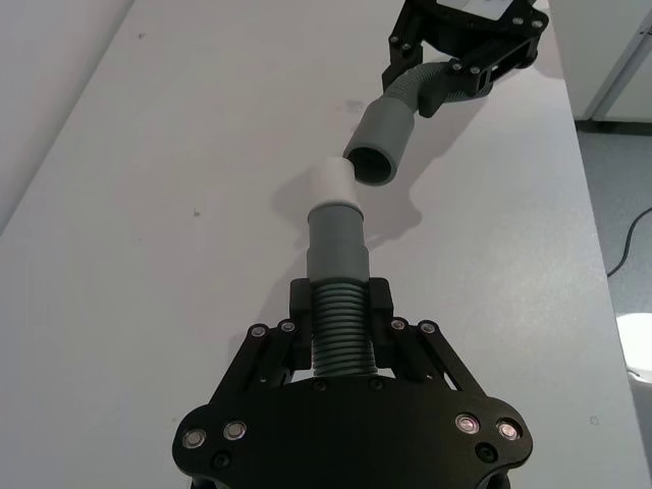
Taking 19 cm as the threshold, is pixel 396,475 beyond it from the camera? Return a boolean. False
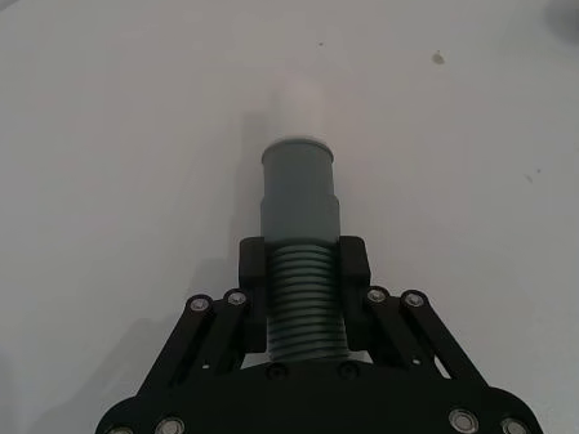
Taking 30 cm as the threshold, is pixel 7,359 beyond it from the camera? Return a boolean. False
